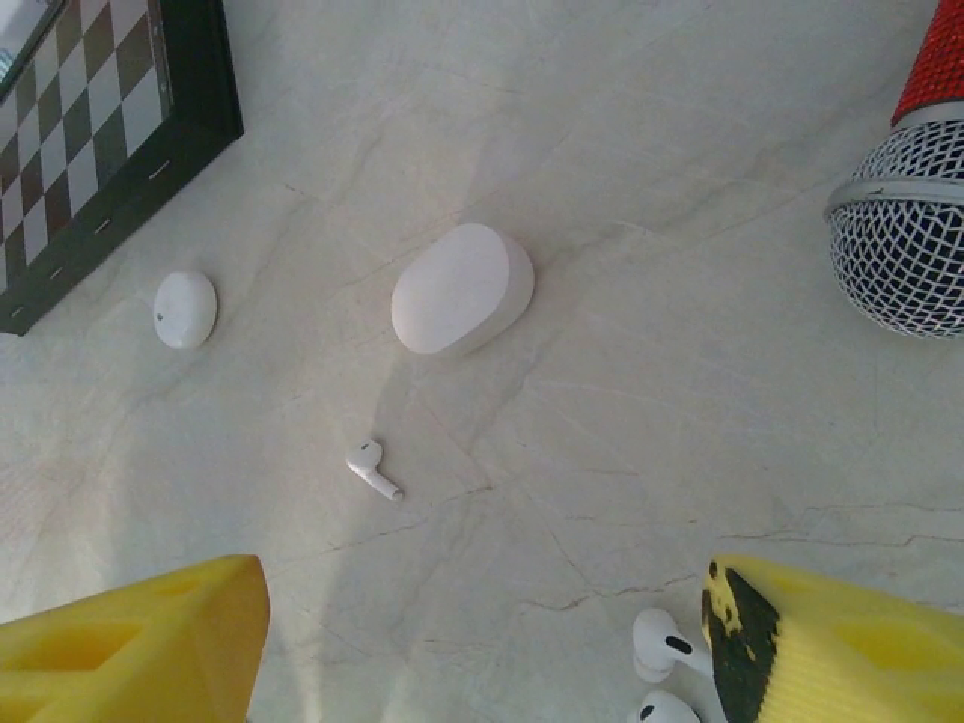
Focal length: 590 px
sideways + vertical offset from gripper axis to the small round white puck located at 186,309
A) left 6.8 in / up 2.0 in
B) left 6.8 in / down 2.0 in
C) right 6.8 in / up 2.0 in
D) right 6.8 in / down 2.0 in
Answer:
B
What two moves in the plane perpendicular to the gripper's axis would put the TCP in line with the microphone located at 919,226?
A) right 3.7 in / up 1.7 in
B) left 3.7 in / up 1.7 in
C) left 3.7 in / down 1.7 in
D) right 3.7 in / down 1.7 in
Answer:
A
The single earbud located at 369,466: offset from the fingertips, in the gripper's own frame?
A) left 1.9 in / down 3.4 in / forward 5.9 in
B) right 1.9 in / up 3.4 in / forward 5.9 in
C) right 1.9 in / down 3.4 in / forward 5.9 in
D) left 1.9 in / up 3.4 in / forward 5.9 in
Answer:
A
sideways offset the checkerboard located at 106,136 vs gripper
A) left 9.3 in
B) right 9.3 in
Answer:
A
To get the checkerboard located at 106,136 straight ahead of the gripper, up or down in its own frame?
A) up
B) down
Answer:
A
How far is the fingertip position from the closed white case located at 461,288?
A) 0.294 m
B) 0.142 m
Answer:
B
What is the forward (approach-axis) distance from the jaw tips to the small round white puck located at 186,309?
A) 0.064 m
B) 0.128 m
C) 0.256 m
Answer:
C
